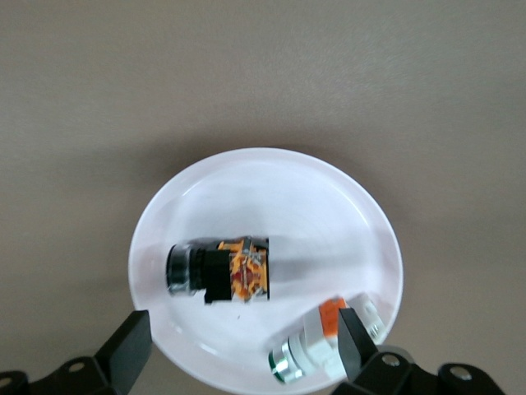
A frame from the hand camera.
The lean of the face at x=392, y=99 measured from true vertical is 90°.
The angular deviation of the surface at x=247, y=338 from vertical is 87°.
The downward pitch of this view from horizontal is 76°.
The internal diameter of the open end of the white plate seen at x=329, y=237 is 7.0 inches.
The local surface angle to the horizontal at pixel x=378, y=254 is 22°.
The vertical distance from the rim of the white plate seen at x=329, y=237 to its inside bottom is 0.5 inches.
